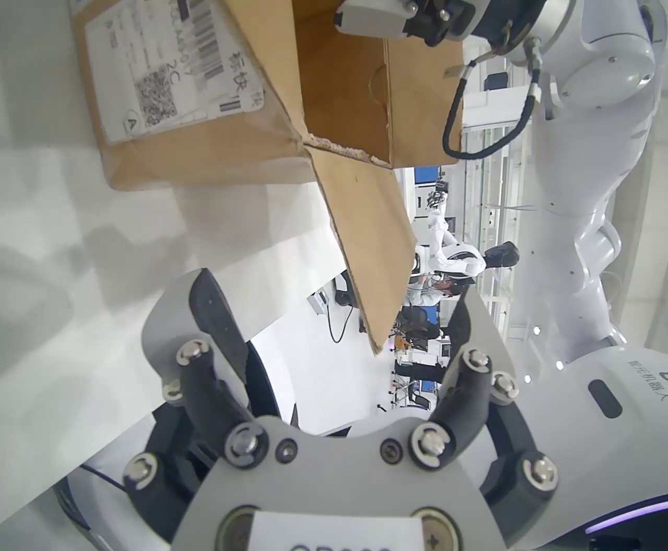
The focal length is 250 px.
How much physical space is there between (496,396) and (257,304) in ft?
0.971

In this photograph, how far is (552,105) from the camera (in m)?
0.222

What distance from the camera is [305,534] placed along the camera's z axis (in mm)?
45

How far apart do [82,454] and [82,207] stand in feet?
0.557

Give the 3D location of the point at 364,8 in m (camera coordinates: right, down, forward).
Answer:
(0.014, -0.167, 0.144)

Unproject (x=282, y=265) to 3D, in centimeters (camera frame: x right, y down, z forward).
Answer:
(-8.9, -1.5, 38.2)

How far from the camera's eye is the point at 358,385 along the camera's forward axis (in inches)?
115.44

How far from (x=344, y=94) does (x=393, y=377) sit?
4.695m

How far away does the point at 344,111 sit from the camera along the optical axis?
34.9 cm

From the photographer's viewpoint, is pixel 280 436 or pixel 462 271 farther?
pixel 462 271

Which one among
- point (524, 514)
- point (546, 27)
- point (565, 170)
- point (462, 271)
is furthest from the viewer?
point (462, 271)

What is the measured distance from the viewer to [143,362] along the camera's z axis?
199mm

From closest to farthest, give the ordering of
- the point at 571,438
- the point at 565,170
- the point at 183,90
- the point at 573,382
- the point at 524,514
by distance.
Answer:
the point at 524,514
the point at 183,90
the point at 565,170
the point at 571,438
the point at 573,382

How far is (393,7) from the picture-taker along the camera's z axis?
147mm

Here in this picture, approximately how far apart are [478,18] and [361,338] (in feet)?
9.951

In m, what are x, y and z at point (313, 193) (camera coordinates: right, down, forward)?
(-0.051, -0.157, 0.477)

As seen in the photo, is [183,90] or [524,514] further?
[183,90]

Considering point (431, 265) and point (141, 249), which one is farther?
point (431, 265)

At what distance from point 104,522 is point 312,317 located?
1522 mm

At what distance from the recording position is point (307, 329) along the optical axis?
1811mm

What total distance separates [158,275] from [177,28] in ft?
0.580

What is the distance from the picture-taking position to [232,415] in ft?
0.220

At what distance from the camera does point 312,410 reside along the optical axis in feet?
6.161
